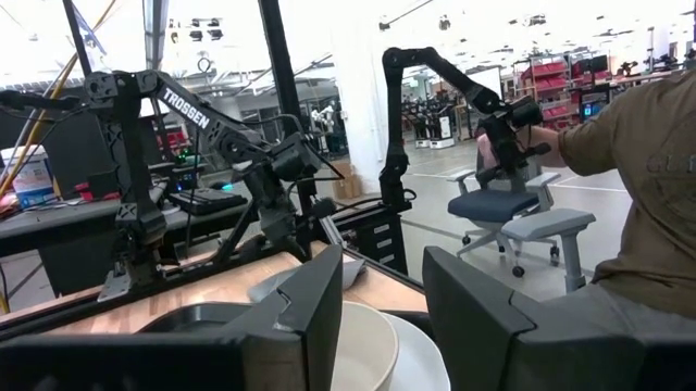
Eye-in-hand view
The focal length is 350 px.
Q1. State the distance between the gripper fingertips and the bowl seen at (365, 367). Answer in a sentence.
A1. Distance from the claw tips to the bowl seen at (365, 367) is estimated at 29.2 centimetres.

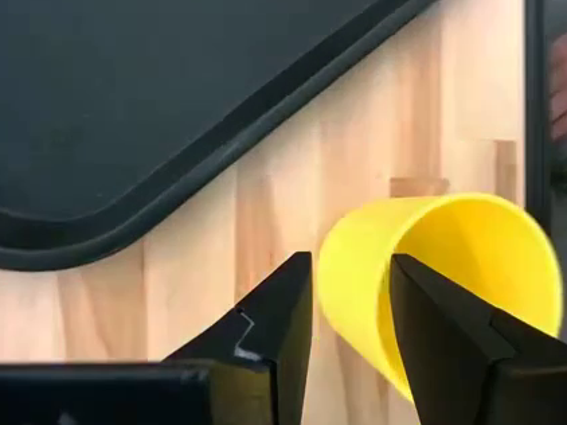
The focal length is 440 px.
Q2. State the distance between the gripper fingertips and the tray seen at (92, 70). Answer in a sentence.
A2. Distance from the claw tips to the tray is estimated at 19.4 centimetres.

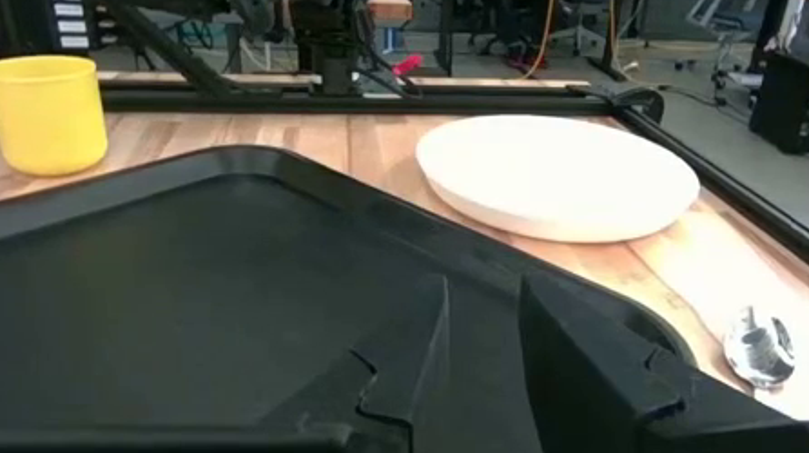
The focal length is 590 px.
Q3. State the distance between the gripper fingertips and the tray seen at (135, 299). Answer in a sentence.
A3. Distance from the claw tips to the tray seen at (135, 299) is estimated at 33.7 centimetres.

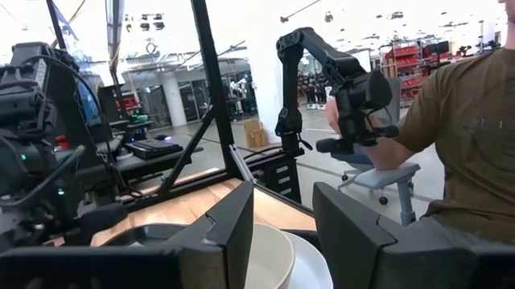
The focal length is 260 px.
Q4. State the distance between the gripper fingertips and the plate seen at (310, 277). Answer in a sentence.
A4. Distance from the claw tips to the plate seen at (310, 277) is estimated at 29.1 centimetres.

